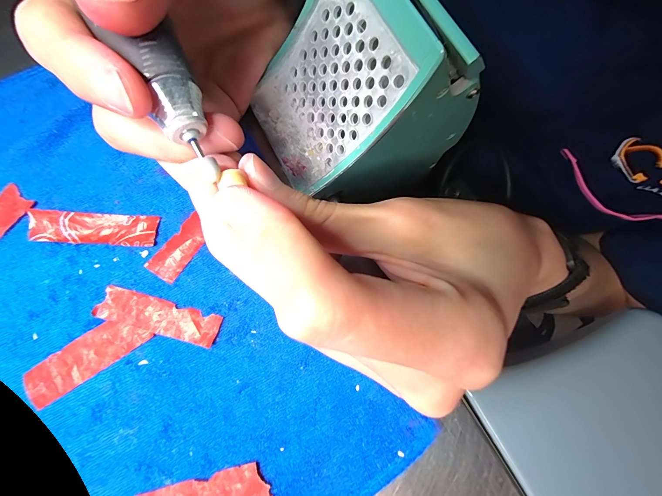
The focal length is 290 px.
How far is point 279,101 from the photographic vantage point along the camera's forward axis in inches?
6.47

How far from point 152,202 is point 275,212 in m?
0.114

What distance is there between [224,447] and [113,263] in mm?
105

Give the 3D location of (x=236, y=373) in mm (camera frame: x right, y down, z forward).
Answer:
(-45, 60, 141)

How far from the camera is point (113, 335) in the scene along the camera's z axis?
14.1 centimetres

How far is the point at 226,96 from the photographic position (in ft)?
0.488

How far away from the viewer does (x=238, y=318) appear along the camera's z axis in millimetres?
146

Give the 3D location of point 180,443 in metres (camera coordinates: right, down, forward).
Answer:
(-0.069, 0.089, 0.133)

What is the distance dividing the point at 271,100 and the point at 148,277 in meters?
0.115

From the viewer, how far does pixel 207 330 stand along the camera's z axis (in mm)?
142

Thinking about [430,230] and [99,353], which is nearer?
[430,230]

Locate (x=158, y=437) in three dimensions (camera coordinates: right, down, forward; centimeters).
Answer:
(-7.9, 8.6, 13.4)

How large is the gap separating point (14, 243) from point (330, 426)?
18.4 centimetres

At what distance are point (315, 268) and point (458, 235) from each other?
0.214ft

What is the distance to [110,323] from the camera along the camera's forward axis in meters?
0.142

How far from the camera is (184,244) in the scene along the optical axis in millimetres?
151

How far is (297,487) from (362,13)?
0.674 ft

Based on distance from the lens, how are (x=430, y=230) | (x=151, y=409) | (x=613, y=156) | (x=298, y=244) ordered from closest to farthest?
(x=298, y=244), (x=430, y=230), (x=151, y=409), (x=613, y=156)

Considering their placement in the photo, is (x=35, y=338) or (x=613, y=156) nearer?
(x=35, y=338)

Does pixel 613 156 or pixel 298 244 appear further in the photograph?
pixel 613 156

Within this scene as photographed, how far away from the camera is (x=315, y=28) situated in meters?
0.139

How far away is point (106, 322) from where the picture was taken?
14.2 cm

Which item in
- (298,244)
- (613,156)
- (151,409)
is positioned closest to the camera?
(298,244)
